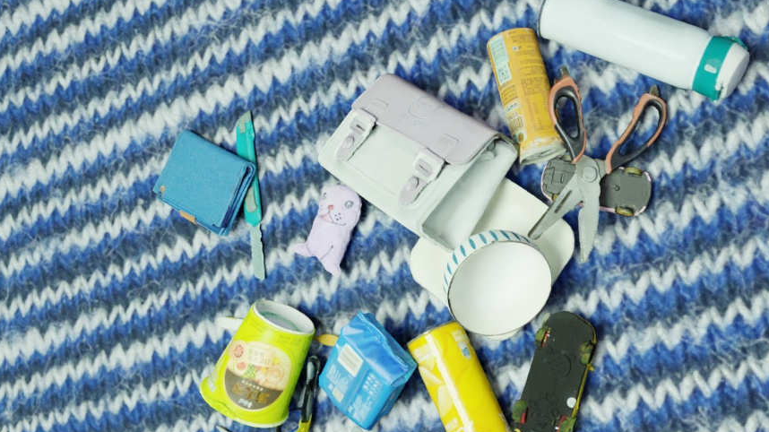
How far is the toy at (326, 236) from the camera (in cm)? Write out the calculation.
Edges: (347, 186), (307, 257)
Physical size parallel to the image plane: about 10.0 cm
Size in the image = sqrt((347 - 307)^2 + (257 - 186)^2) = 81 px
Focal length: about 820 px
Distance = focal length * physical size / size in the image = 820 * 10.0 / 81 = 101.2 cm
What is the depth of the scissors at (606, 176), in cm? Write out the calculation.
Edges: (564, 68), (532, 238)
Physical size parallel to the image plane: about 18.7 cm
Size in the image = sqrt((564 - 532)^2 + (238 - 68)^2) = 173 px
Distance = focal length * physical size / size in the image = 820 * 18.7 / 173 = 88.6 cm
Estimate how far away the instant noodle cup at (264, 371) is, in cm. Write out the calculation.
Edges: (301, 312), (231, 420)
Physical size parallel to the image plane: about 15.5 cm
Size in the image = sqrt((301 - 231)^2 + (420 - 312)^2) = 129 px
Distance = focal length * physical size / size in the image = 820 * 15.5 / 129 = 98.5 cm
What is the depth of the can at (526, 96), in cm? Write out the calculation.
Edges: (509, 29), (545, 162)
Physical size parallel to the image plane: about 15.6 cm
Size in the image = sqrt((545 - 509)^2 + (162 - 29)^2) = 138 px
Distance = focal length * physical size / size in the image = 820 * 15.6 / 138 = 92.7 cm
